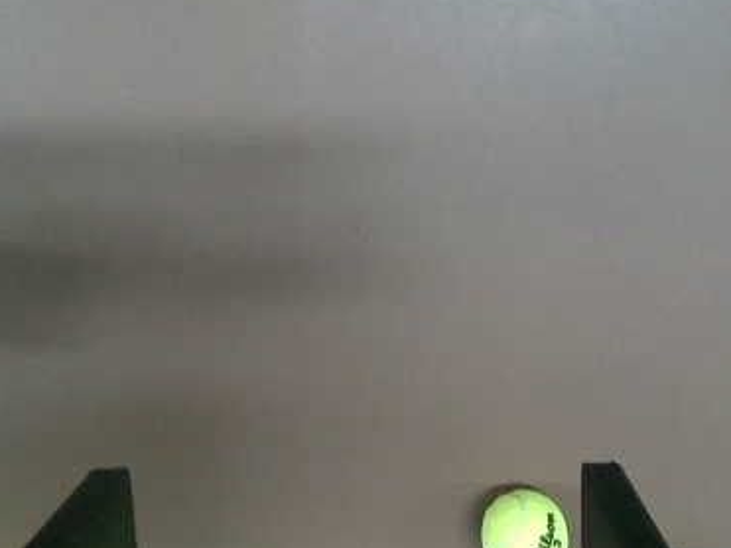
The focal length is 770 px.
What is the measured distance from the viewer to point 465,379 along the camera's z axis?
2.014 ft

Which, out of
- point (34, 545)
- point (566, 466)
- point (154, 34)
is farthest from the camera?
point (566, 466)

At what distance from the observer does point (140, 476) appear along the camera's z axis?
2.148 feet

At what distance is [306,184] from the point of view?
574 mm

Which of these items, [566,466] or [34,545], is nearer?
[34,545]

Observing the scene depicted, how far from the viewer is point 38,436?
0.65 metres

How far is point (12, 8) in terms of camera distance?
0.55 metres

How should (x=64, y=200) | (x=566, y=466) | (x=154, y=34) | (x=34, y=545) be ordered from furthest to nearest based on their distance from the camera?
(x=566, y=466)
(x=64, y=200)
(x=154, y=34)
(x=34, y=545)

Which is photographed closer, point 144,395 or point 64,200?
point 64,200

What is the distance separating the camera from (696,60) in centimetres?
53.0

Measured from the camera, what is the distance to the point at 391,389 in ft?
2.03

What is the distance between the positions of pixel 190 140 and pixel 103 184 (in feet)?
0.25

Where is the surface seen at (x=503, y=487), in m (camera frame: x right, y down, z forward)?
(0.114, 0.175, 0.641)

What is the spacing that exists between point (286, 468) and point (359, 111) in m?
0.30

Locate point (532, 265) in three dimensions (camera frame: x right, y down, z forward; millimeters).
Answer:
(129, -7, 583)

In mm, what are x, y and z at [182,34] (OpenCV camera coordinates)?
(-133, -174, 546)

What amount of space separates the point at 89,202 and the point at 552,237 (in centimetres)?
35.3

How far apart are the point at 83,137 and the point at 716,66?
471mm

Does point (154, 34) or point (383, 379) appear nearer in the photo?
point (154, 34)

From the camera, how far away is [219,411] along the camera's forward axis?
63.4cm

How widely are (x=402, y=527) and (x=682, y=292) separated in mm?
299

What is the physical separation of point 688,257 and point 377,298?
24.2cm

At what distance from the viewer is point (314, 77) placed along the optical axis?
55.0 cm
